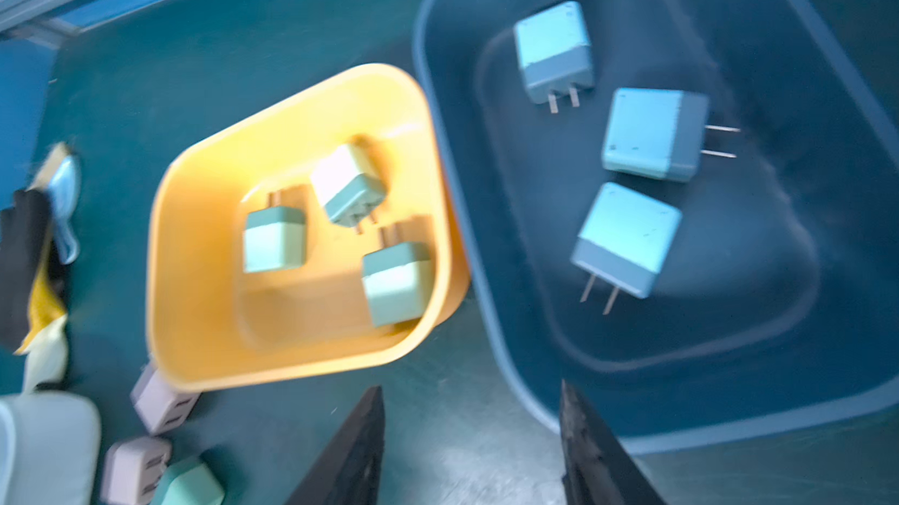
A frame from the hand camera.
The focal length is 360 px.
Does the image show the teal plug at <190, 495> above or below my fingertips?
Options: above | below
below
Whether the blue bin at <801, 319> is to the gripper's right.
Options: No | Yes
Yes
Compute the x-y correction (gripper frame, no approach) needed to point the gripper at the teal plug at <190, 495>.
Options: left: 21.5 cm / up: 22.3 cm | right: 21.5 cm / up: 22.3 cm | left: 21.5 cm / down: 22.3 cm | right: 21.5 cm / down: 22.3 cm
left: 21.5 cm / down: 22.3 cm
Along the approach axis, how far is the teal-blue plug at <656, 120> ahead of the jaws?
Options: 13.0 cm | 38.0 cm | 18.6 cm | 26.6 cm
13.0 cm
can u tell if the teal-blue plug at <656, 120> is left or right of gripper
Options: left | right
right
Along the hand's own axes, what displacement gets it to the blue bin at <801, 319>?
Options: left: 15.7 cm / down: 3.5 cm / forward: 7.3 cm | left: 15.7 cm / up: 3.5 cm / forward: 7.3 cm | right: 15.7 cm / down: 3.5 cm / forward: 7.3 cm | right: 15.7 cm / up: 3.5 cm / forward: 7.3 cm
right: 15.7 cm / down: 3.5 cm / forward: 7.3 cm
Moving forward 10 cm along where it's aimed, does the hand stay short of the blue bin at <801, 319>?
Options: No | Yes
No
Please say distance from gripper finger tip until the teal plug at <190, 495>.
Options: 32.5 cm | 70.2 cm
32.5 cm
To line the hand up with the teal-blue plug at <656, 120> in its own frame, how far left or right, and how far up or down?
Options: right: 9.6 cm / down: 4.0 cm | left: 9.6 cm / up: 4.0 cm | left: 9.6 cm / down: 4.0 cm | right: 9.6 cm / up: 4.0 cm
right: 9.6 cm / up: 4.0 cm
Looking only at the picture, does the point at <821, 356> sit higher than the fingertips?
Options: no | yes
yes
